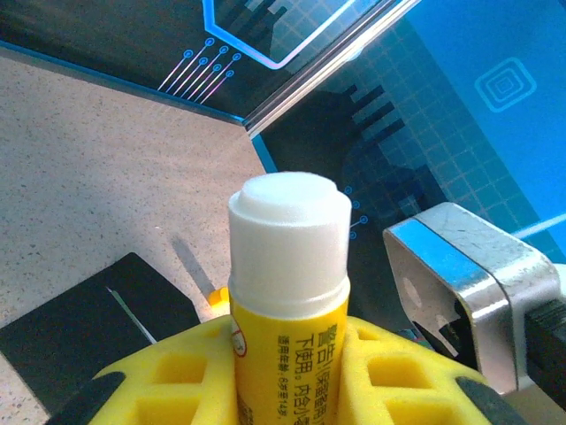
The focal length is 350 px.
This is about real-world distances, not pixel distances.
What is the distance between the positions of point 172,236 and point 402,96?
529 millimetres

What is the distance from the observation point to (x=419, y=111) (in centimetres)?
68.4

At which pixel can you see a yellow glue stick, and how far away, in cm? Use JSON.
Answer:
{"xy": [287, 293], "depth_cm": 6.0}

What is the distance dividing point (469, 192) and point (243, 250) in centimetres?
68.3

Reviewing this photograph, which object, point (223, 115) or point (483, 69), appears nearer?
point (483, 69)

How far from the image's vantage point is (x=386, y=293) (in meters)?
0.726

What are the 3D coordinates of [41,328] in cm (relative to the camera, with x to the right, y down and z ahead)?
(-22.0, 10.5, 31.0)

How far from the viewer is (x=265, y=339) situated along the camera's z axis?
63 millimetres

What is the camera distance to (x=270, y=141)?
0.880 meters

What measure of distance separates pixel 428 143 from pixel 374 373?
0.685 meters

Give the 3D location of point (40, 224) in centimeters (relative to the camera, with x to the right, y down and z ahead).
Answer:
(-25.2, 1.3, 35.4)

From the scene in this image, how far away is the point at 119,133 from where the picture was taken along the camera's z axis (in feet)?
1.655

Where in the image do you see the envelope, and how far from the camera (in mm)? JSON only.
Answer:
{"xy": [80, 320], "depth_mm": 338}

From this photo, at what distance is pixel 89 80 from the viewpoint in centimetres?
51.3

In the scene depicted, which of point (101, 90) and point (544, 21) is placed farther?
point (544, 21)

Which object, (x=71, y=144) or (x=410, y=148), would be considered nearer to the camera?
(x=71, y=144)

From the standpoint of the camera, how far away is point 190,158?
23.74 inches

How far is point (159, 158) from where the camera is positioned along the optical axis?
1.780ft

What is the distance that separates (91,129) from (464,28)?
0.663 m
